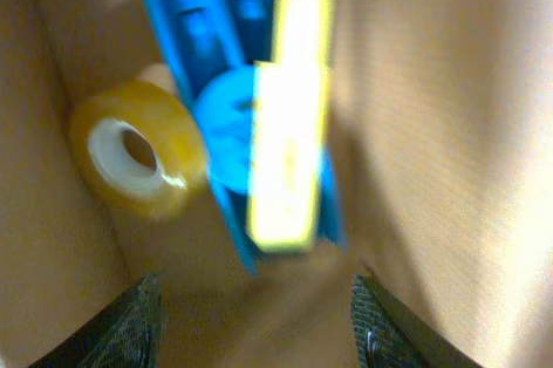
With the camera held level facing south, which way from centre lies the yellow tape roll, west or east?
East
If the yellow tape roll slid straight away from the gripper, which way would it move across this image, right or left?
Left
